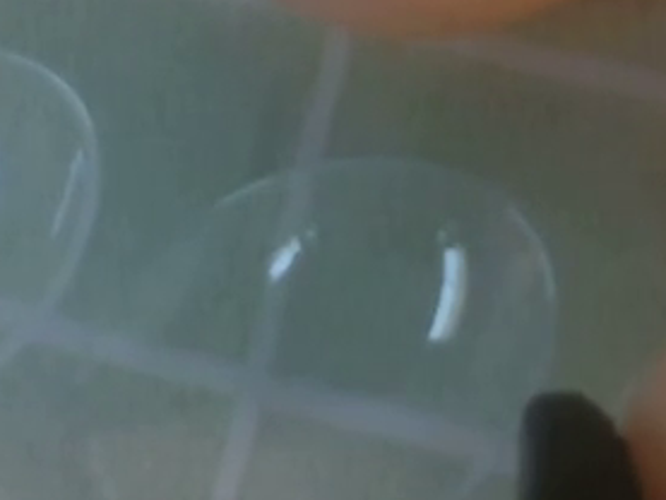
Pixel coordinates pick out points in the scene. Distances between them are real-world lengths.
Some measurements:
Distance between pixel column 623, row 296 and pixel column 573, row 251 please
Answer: 0.7 cm
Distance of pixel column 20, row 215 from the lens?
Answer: 15.8 cm
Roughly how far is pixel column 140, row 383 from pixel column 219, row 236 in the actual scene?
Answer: 1.8 cm
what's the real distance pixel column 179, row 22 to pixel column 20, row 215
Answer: 2.7 cm
